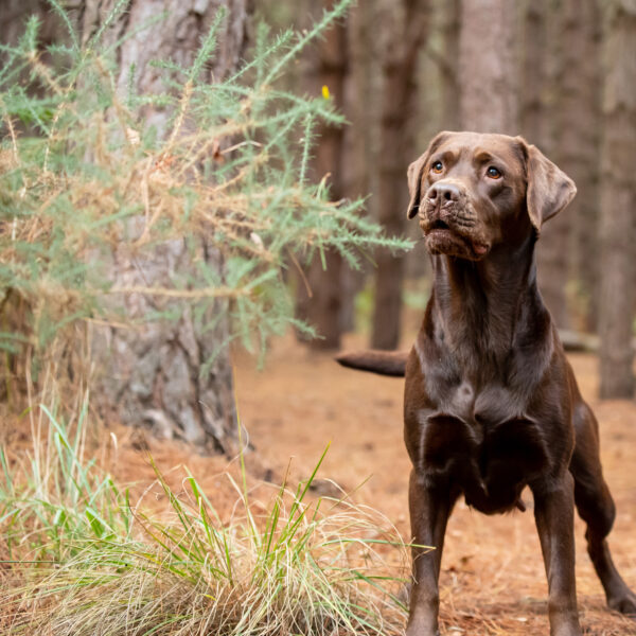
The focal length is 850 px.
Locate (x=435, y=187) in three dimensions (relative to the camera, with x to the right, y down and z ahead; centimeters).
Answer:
(41, -46, 296)

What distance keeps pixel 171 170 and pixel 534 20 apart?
1360 cm

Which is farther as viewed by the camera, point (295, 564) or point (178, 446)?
point (178, 446)

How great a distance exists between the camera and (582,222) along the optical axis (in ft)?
69.3

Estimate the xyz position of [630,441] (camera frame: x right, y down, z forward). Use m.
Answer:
(2.94, 1.16, 7.98)

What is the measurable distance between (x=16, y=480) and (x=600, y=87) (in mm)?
19404

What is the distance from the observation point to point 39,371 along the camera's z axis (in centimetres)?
416

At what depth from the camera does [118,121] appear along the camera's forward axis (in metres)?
3.23

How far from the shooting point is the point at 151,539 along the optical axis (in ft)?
10.9

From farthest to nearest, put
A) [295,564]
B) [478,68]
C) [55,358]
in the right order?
1. [478,68]
2. [55,358]
3. [295,564]

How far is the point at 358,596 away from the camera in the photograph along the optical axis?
320cm

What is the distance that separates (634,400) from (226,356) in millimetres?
6159

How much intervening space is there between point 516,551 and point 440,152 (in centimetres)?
281

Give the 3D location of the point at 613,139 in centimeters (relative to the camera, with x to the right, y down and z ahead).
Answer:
(331, -201, 952)

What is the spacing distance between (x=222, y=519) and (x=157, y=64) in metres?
2.12

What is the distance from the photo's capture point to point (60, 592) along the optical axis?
300 cm

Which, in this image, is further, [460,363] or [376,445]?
[376,445]

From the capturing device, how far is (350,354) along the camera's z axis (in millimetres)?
3885

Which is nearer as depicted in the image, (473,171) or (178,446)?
(473,171)

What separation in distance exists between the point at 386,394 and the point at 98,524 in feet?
24.7

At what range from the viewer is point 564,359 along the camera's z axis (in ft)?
10.8

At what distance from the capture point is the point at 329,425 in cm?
880

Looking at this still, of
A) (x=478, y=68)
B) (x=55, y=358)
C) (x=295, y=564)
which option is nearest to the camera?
(x=295, y=564)
